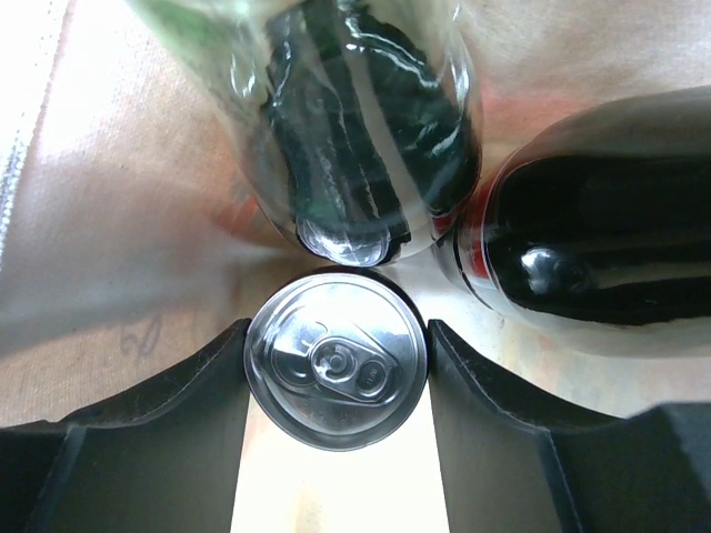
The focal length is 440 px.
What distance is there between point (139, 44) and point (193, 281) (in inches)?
2.86

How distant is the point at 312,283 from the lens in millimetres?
123

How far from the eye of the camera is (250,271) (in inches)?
6.63

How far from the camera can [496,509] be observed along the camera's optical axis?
71 mm

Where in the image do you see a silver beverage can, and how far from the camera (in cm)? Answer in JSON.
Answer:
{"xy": [337, 376], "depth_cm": 12.4}

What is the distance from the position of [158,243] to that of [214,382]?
38 mm

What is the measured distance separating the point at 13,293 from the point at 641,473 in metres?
0.091

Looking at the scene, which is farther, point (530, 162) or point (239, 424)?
point (239, 424)

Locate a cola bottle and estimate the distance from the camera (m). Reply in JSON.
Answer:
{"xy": [599, 244], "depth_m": 0.075}

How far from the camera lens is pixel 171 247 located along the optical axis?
0.116 m

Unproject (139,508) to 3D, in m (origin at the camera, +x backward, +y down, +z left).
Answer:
(-0.067, 0.037, 0.034)

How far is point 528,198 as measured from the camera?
0.308 ft

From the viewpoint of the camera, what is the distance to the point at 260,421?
8.41 inches

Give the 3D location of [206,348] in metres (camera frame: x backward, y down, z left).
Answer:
(-0.112, 0.020, 0.039)

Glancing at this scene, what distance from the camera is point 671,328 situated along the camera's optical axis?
0.243ft

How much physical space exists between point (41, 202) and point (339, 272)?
0.071 m

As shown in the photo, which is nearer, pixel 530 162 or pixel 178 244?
pixel 530 162

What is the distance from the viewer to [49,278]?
0.079m
